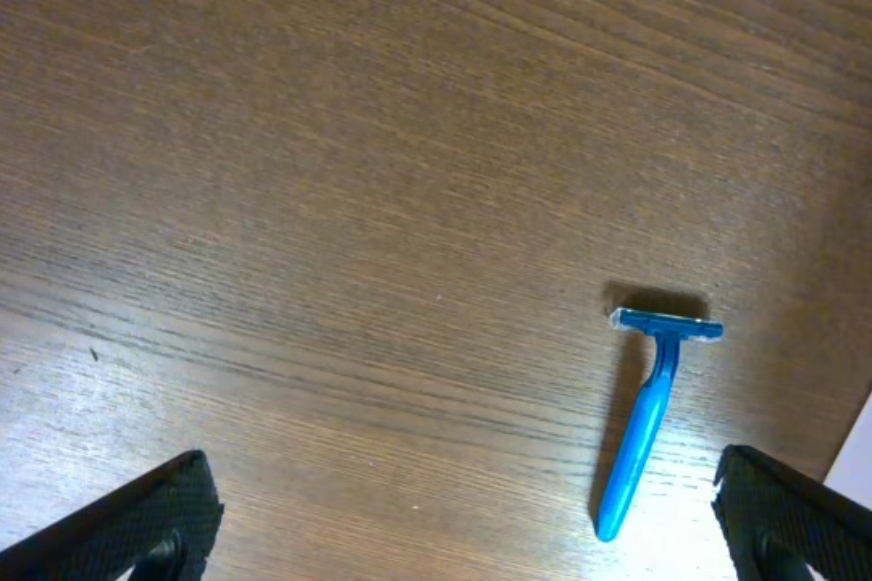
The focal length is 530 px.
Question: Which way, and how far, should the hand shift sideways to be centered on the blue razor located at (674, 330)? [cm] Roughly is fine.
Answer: right: 8 centimeters

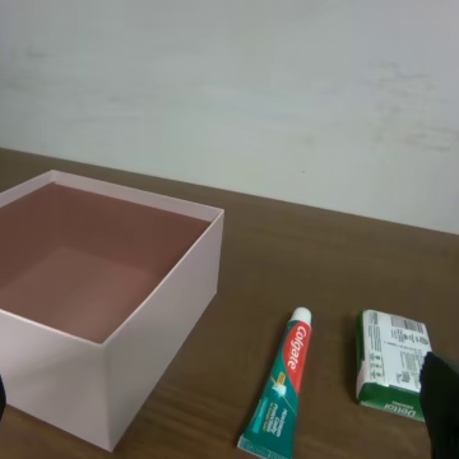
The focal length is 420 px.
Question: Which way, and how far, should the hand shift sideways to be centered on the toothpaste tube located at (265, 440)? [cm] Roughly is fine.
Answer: right: 4 centimeters

